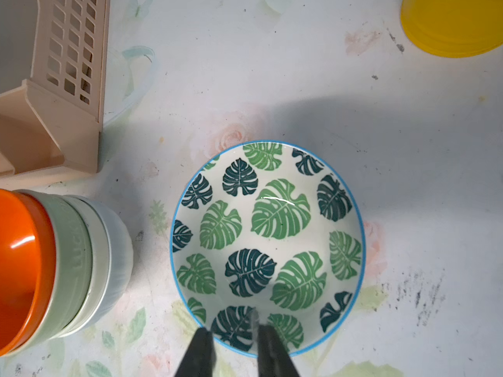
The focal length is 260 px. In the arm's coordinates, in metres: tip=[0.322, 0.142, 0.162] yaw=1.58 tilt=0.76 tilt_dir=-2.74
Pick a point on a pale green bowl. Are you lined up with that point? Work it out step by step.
Pale green bowl: at (72, 244)
Spot straight below the gripper: (278, 295)
Error right in the image ≈ -0.146 m
Error up in the image ≈ 0.032 m
Image right, in the arm's axes = (cos(yaw), sin(yaw)) = (cos(1.58), sin(1.58)) = (-0.009, 1.000)
Image up, in the arm's axes = (-sin(yaw), cos(yaw)) = (-1.000, -0.009)
Move = error right * image right + error up * image up = -0.146 * (-0.009, 1.000) + 0.032 * (-1.000, -0.009) = (-0.031, -0.146) m
Target = tip + move = (0.322, 0.142) + (-0.031, -0.146) = (0.291, -0.004) m
Length of the move = sqrt((-0.031)^2 + (-0.146)^2) = 0.149 m
Lined up (within 0.02 m)? 0.149 >= 0.02, so no
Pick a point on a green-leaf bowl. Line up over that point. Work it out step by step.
Green-leaf bowl: at (267, 244)
Spot straight below the gripper: (278, 295)
Error right in the image ≈ -0.009 m
Error up in the image ≈ 0.034 m
Image right, in the arm's axes = (cos(yaw), sin(yaw)) = (cos(1.58), sin(1.58)) = (-0.009, 1.000)
Image up, in the arm's axes = (-sin(yaw), cos(yaw)) = (-1.000, -0.009)
Move = error right * image right + error up * image up = -0.009 * (-0.009, 1.000) + 0.034 * (-1.000, -0.009) = (-0.034, -0.009) m
Target = tip + move = (0.322, 0.142) + (-0.034, -0.009) = (0.288, 0.133) m
Length of the move = sqrt((-0.034)^2 + (-0.009)^2) = 0.035 m
Lined up to begin with (within 0.02 m)? 0.035 >= 0.02, so no
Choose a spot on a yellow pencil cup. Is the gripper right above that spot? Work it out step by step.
Yellow pencil cup: at (481, 0)
Spot straight below the gripper: (278, 295)
Error right in the image ≈ 0.143 m
Error up in the image ≈ 0.184 m
Image right, in the arm's axes = (cos(yaw), sin(yaw)) = (cos(1.58), sin(1.58)) = (-0.009, 1.000)
Image up, in the arm's axes = (-sin(yaw), cos(yaw)) = (-1.000, -0.009)
Move = error right * image right + error up * image up = 0.143 * (-0.009, 1.000) + 0.184 * (-1.000, -0.009) = (-0.185, 0.141) m
Target = tip + move = (0.322, 0.142) + (-0.185, 0.141) = (0.137, 0.283) m
Length of the move = sqrt((-0.185)^2 + 0.141^2) = 0.233 m
Lined up (within 0.02 m)? 0.233 >= 0.02, so no
